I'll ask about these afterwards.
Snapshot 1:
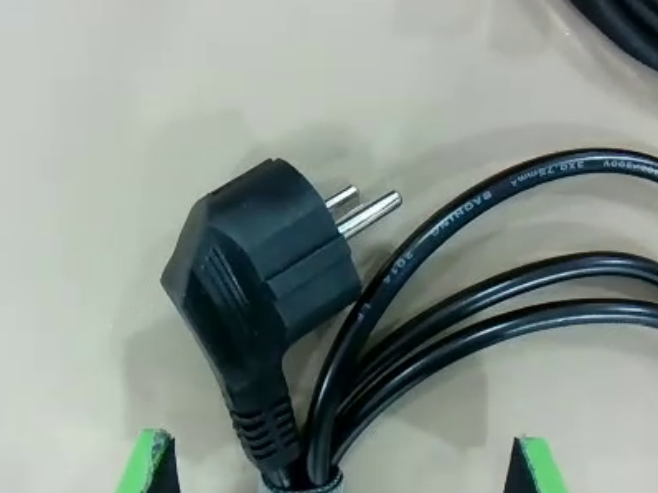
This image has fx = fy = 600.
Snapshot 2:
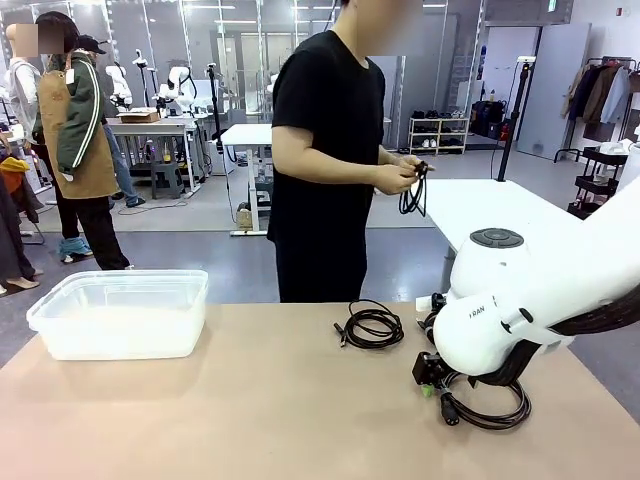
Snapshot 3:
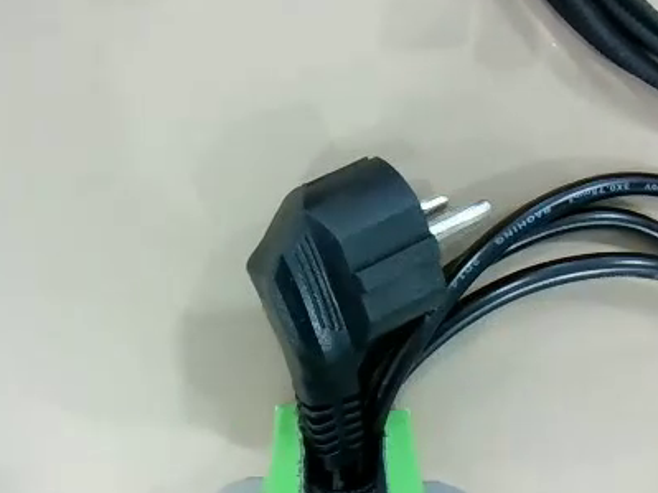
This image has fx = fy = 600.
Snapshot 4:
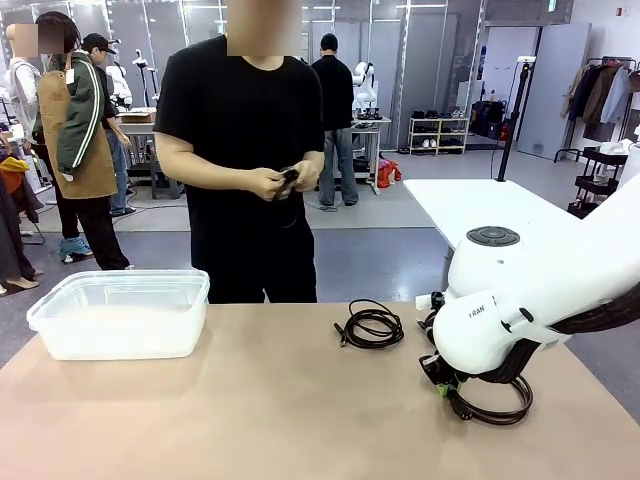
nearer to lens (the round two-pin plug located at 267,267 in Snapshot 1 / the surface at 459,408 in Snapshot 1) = round two-pin plug located at 267,267 in Snapshot 1
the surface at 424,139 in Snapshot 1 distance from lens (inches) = 5.8
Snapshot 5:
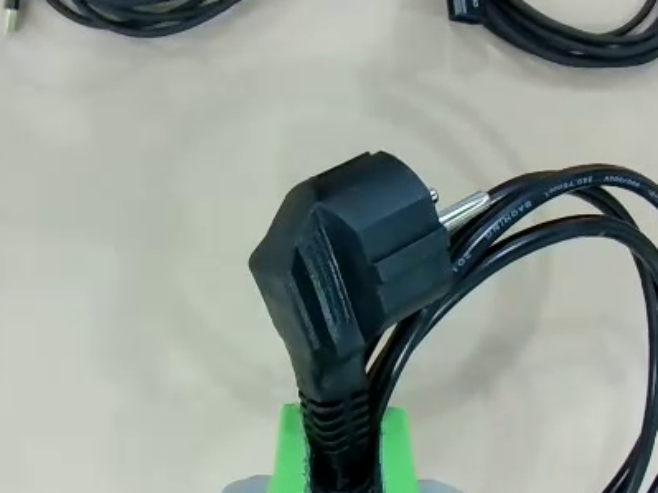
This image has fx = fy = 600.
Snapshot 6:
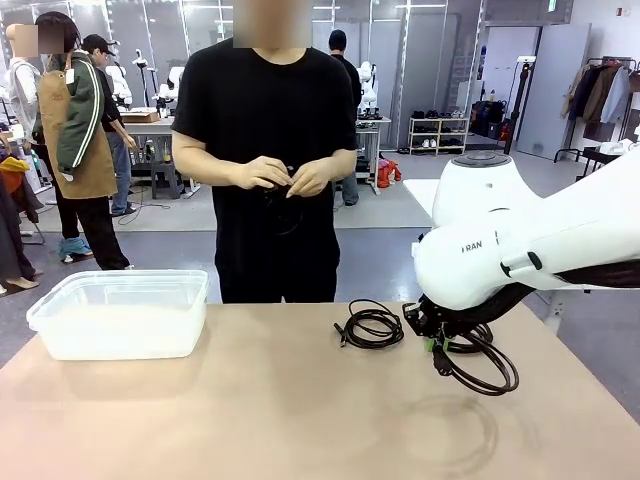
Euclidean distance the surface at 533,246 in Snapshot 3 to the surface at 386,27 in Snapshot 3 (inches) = 2.7
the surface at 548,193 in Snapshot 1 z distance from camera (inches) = 5.9
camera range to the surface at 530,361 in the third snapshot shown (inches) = 6.3
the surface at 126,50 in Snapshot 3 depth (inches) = 5.6
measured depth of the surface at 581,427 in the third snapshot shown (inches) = 6.5
